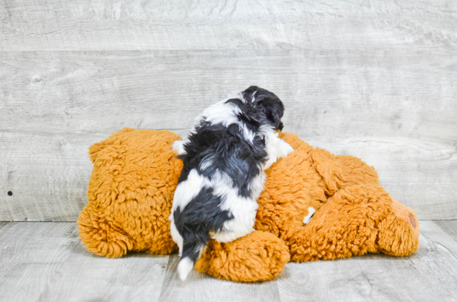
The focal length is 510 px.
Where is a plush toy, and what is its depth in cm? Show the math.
Position in the image: (278, 216)
Endpoints: (89, 195), (418, 223)
Span in the image = √((418 − 89)² + (223 − 195)²) = 330 px
Real span ≈ 51.5 cm
Distance = focal length × real span / span in the image = 510 × 51.5 / 330 = 79.6 cm
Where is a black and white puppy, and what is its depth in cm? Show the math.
Position in the image: (225, 171)
Endpoints: (180, 277), (261, 88)
Span in the image = √((261 − 180)² + (277 − 88)²) = 206 px
Real span ≈ 30.1 cm
Distance = focal length × real span / span in the image = 510 × 30.1 / 206 = 74.5 cm
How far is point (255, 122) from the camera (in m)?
0.79
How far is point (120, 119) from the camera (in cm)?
98.3
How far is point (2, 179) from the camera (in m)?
0.99
